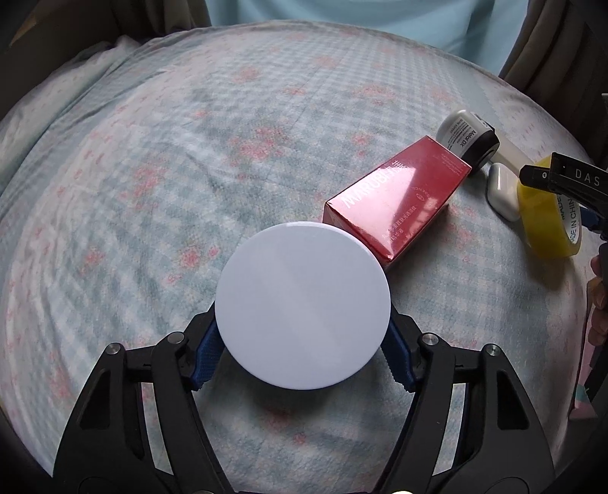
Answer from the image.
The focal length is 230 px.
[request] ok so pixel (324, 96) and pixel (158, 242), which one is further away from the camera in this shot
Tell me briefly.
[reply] Of pixel (324, 96) and pixel (158, 242), the one farther from the camera is pixel (324, 96).
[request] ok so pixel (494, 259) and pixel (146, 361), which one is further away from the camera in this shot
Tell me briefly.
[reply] Of pixel (494, 259) and pixel (146, 361), the one farther from the camera is pixel (494, 259).
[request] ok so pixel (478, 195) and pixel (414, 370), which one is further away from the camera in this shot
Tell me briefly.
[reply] Of pixel (478, 195) and pixel (414, 370), the one farther from the camera is pixel (478, 195).
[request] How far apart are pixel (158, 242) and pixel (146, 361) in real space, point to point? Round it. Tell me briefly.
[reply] The distance separating pixel (158, 242) and pixel (146, 361) is roughly 0.09 m.
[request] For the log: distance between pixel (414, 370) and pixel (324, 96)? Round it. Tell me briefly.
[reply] In the real scene, pixel (414, 370) and pixel (324, 96) are separated by 0.24 m, point to point.
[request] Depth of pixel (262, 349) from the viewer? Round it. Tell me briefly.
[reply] Pixel (262, 349) appears at a camera distance of 0.07 m.
